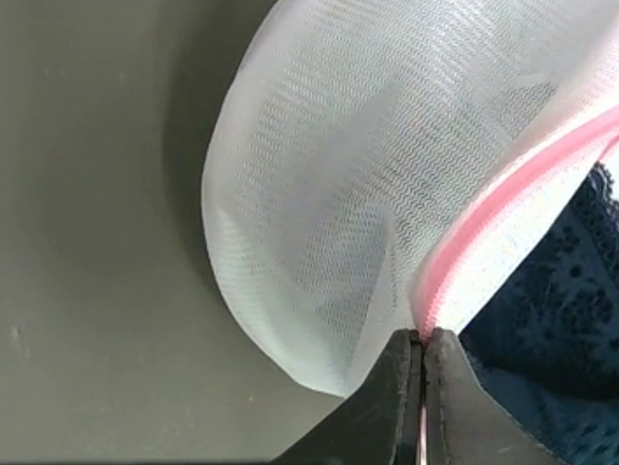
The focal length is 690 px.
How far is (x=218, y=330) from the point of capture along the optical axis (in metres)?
0.23

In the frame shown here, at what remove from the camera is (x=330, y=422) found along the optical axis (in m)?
0.09

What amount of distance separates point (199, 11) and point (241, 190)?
0.186 feet

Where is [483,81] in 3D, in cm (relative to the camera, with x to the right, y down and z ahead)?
(4.4, -3.8, 16.9)

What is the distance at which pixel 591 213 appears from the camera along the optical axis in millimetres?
172

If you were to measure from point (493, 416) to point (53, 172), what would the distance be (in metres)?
0.14

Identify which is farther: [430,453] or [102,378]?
[102,378]

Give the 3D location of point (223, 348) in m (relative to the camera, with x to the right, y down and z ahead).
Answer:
(-0.028, 0.038, 0.232)

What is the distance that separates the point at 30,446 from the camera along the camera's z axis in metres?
0.20

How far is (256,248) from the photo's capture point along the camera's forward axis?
0.20m

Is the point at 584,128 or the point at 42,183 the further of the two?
the point at 42,183

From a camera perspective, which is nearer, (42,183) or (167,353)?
(42,183)

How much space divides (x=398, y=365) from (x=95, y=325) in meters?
0.12

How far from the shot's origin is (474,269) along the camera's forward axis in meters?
0.14

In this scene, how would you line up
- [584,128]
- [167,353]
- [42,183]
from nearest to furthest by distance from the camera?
[584,128], [42,183], [167,353]

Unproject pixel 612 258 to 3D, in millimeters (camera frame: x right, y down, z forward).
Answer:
(79, 7, 168)

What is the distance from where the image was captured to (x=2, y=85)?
18.3cm

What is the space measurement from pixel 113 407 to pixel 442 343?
120mm

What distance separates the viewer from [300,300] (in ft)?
0.63

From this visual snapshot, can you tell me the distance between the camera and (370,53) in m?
0.18

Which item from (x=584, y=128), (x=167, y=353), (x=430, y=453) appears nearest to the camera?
(x=430, y=453)

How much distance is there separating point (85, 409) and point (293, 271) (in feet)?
0.24

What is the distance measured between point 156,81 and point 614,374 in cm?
15.0
